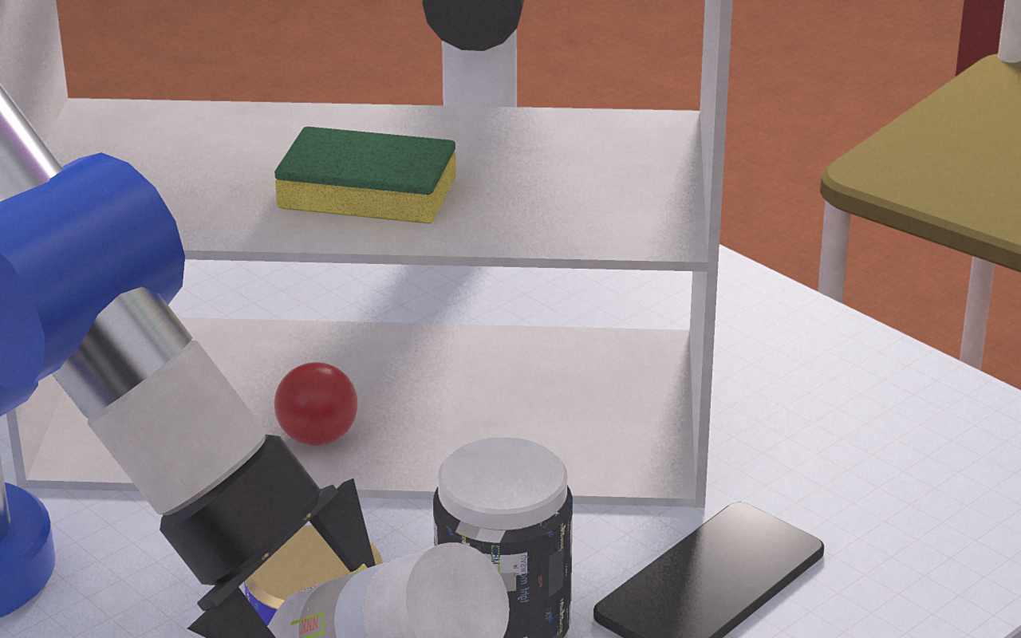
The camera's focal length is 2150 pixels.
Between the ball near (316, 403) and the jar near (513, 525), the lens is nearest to the jar.
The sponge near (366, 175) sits 136 cm from the camera.
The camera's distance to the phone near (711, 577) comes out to 134 cm.
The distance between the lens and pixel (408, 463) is 145 cm.
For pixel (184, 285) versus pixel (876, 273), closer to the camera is pixel (184, 285).
